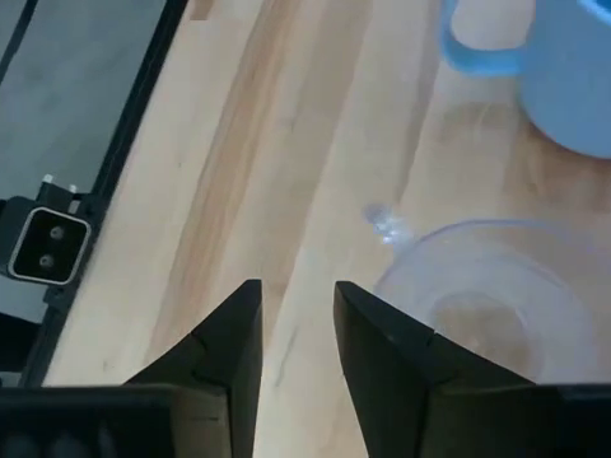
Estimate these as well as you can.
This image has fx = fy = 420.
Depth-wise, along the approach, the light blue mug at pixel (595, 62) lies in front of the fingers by 4.8cm.
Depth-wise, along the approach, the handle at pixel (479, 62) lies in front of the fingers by 11.3cm.
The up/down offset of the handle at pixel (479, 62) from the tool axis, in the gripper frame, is 6.1cm up.
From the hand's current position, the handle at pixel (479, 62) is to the right.
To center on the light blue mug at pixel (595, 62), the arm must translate right.
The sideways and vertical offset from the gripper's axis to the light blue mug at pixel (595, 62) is 9.5cm to the right and 5.9cm up.
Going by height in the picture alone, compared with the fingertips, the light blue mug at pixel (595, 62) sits higher.
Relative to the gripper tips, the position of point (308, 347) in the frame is lower.
